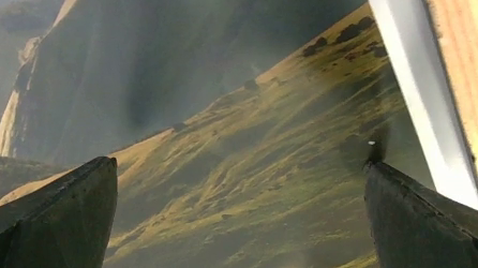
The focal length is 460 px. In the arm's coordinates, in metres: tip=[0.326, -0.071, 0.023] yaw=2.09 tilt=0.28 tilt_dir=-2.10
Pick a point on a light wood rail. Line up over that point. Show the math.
Light wood rail: pixel (464, 14)
Where the gripper would land: (244, 151)
Error right in the image ≈ 0.052 m
Error up in the image ≈ 0.060 m
Image right, in the arm's axes = (cos(yaw), sin(yaw)) = (cos(2.09), sin(2.09)) = (-0.496, 0.868)
Image up, in the arm's axes = (-sin(yaw), cos(yaw)) = (-0.868, -0.496)
Move = error right × image right + error up × image up = 0.052 × (-0.496, 0.868) + 0.060 × (-0.868, -0.496) = (-0.078, 0.015) m
New position = tip + move = (0.326, -0.071) + (-0.078, 0.015) = (0.248, -0.056) m
Length of the move = √((-0.078)² + 0.015²) = 0.079 m
Lined up before moving (within 0.02 m)? 0.079 ≥ 0.02, so no
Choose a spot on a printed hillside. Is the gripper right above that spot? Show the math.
Printed hillside: pixel (202, 67)
Where the gripper would land: (244, 151)
Error right in the image ≈ -0.013 m
Error up in the image ≈ 0.032 m
Image right, in the arm's axes = (cos(yaw), sin(yaw)) = (cos(2.09), sin(2.09)) = (-0.496, 0.868)
Image up, in the arm's axes = (-sin(yaw), cos(yaw)) = (-0.868, -0.496)
Move = error right × image right + error up × image up = -0.013 × (-0.496, 0.868) + 0.032 × (-0.868, -0.496) = (-0.021, -0.027) m
New position = tip + move = (0.326, -0.071) + (-0.021, -0.027) = (0.305, -0.098) m
Length of the move = √((-0.021)² + (-0.027)²) = 0.034 m
Lined up (within 0.02 m)? 0.034 ≥ 0.02, so no
